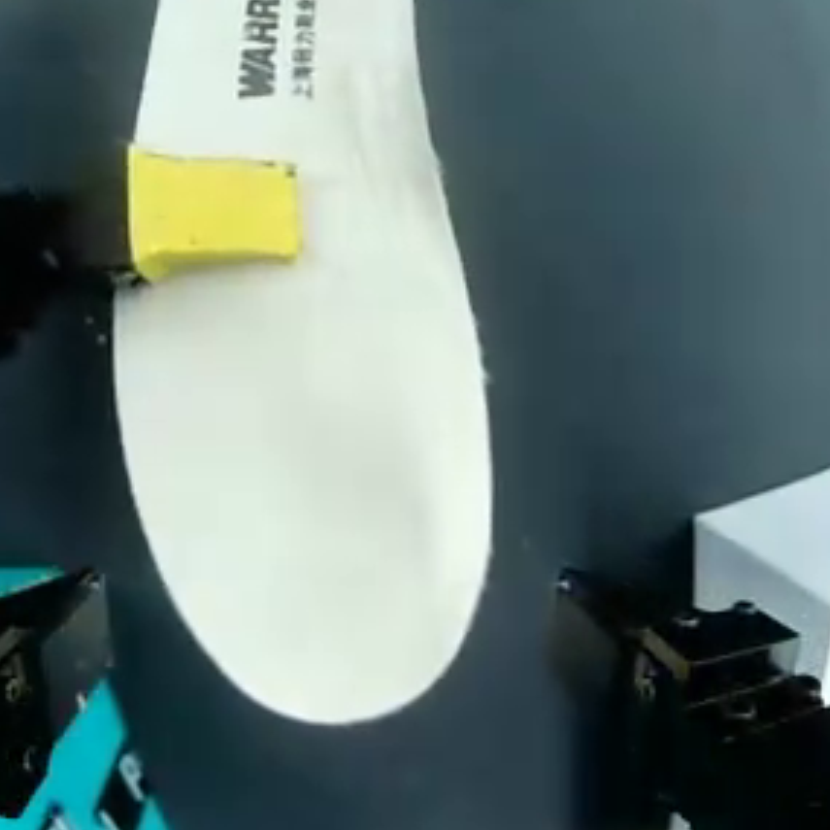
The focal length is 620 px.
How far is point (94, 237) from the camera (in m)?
0.12
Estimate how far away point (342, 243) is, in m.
0.14
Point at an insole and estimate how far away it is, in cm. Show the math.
Pixel: (304, 423)
Endpoints: (116, 313), (462, 263)
Size in the image = √((462 - 116)² + (313 - 263)²) = 350 px
Physical size ≈ 8.0 cm
Distance from the camera = focal length × physical size / size in the image = 620 × 8.0 / 350 = 14.2 cm
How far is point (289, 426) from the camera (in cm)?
13.6
